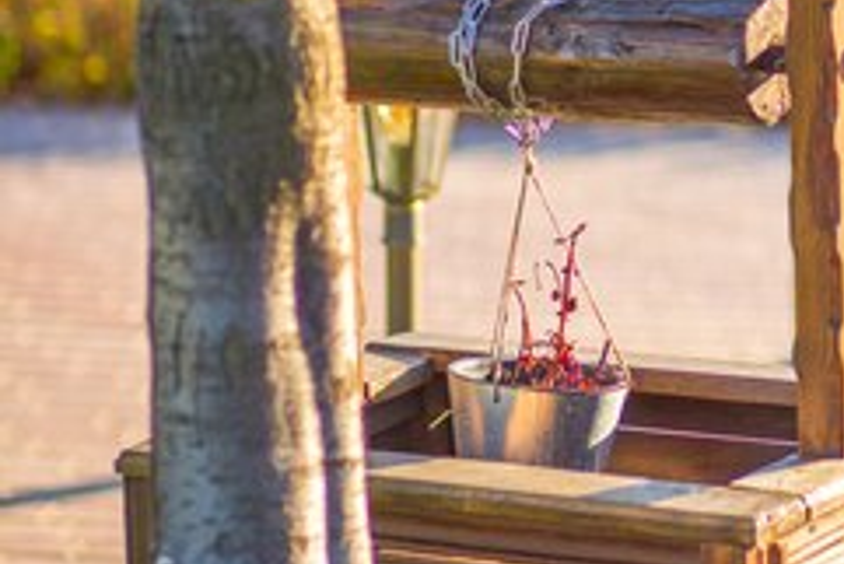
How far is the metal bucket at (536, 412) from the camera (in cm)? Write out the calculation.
Endpoints: (447, 394), (621, 416)
Actual size ~ 20.7 cm
Apparent size = sqrt((621 - 447)**2 + (416 - 394)**2) = 175 px
Focal length ~ 6730 px
Depth = focal length * actual size / apparent size = 6730 * 20.7 / 175 = 796.1 cm
